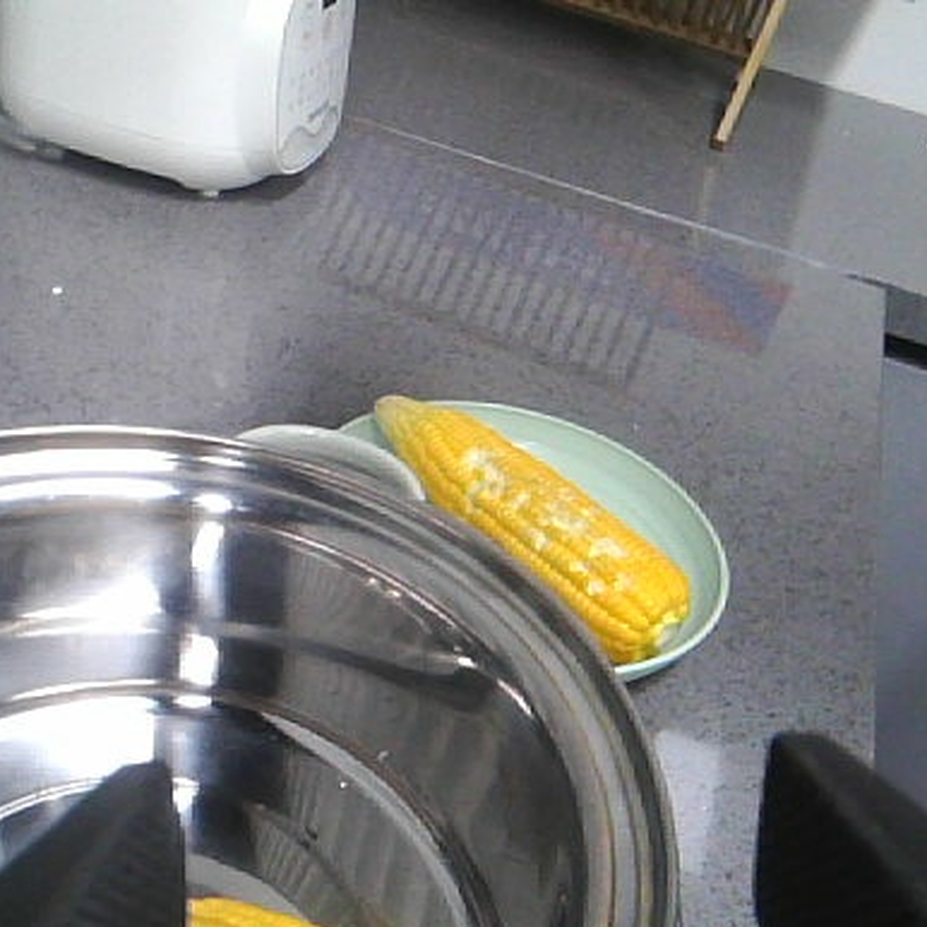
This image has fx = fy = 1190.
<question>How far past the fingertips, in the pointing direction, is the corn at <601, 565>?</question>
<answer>350 millimeters</answer>
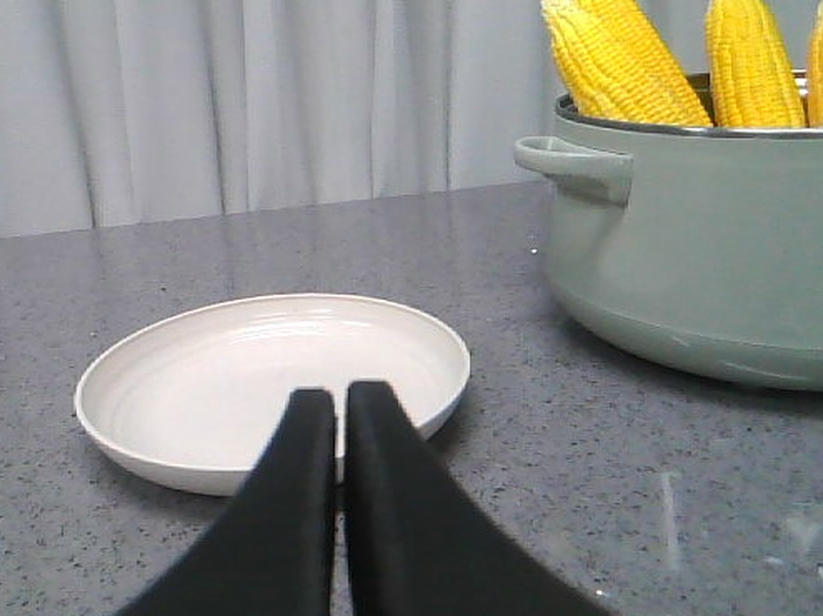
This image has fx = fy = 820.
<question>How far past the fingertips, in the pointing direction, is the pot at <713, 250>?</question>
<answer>248 millimeters</answer>
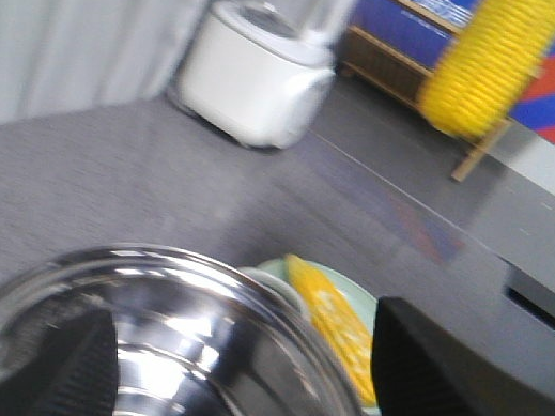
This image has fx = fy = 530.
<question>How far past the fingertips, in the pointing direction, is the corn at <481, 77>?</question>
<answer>236 millimeters</answer>
